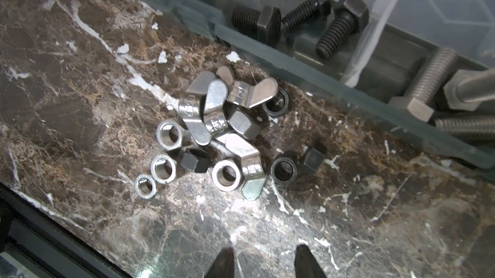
If the photo were rotated 180 degrees, would the black hex-headed metal bolt at pixel (351, 9) be to the left or right of the black nut at pixel (196, 161)?
Answer: left
Would a small pan to the right move the black hex-headed metal bolt at pixel (351, 9) closer to the edge of the picture?
Answer: no
